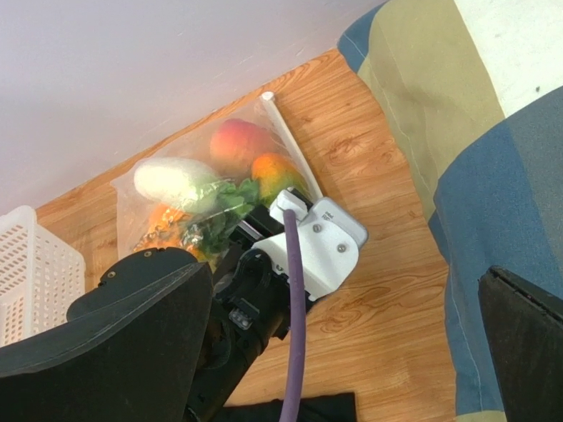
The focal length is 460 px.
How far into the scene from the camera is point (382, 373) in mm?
410

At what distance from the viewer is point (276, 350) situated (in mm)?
482

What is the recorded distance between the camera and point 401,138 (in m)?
0.43

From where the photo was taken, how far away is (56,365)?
0.260ft

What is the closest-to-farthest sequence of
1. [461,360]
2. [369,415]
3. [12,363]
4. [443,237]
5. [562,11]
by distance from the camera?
[12,363] < [562,11] < [461,360] < [443,237] < [369,415]

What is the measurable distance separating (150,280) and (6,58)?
17.61 inches

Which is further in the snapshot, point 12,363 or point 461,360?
point 461,360

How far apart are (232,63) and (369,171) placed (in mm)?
237

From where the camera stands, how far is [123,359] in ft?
0.32

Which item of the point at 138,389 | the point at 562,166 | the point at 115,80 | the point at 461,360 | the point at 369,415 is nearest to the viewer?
the point at 138,389

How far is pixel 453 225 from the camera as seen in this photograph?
0.30 meters

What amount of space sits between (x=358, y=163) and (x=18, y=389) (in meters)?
0.46

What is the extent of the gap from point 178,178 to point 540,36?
36.3cm

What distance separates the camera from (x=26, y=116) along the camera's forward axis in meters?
0.65

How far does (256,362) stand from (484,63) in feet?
1.19

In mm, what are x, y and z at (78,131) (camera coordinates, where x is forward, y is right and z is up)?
(687, -278, 111)

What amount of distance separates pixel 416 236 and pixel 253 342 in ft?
0.67

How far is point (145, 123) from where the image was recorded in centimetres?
68.7

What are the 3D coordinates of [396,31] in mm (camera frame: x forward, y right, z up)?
(394, 101, 156)

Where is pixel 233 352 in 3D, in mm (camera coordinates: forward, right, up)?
(299, -30, -91)

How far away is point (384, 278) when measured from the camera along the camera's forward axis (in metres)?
0.44

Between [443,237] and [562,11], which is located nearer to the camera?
[562,11]
